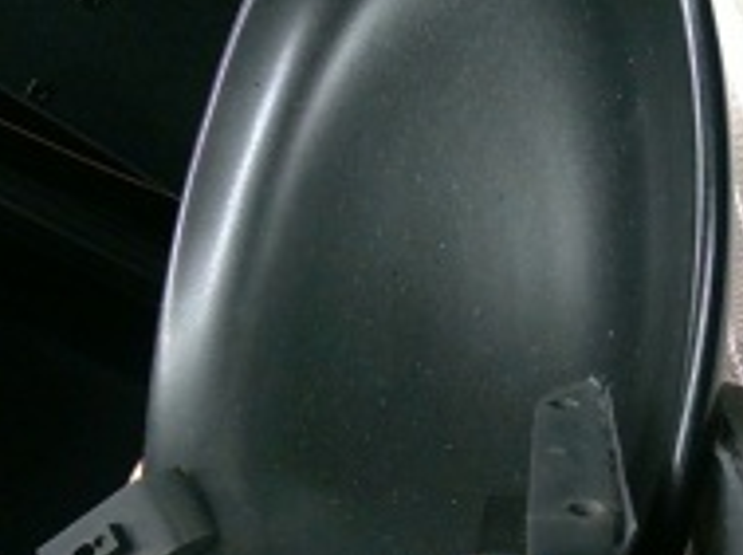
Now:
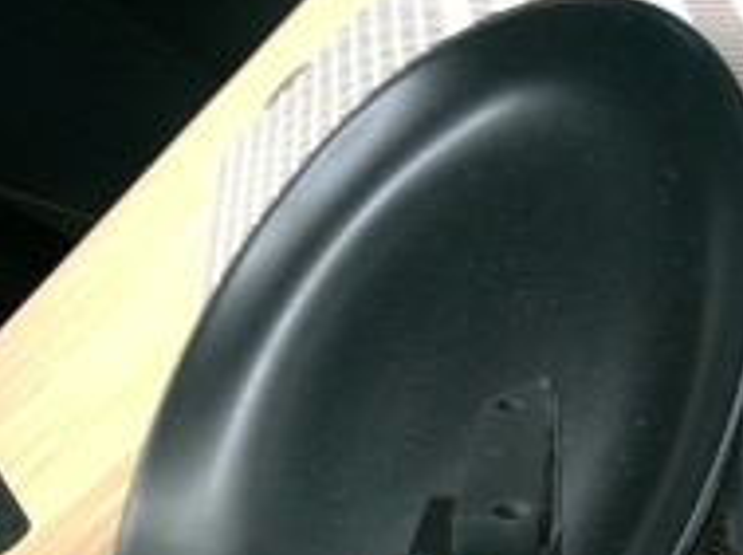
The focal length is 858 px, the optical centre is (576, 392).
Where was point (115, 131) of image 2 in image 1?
hidden
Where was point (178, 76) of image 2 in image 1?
hidden
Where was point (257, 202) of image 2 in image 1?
hidden
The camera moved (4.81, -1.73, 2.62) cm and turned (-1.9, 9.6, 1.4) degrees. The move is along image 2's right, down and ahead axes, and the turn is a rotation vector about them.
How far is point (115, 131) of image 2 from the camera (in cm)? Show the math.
Match in image 1: hidden, so can't triangulate
Depth by eye ≈ 168.6 cm
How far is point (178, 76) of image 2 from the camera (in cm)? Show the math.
Match in image 1: hidden, so can't triangulate
Depth by eye ≈ 171.0 cm
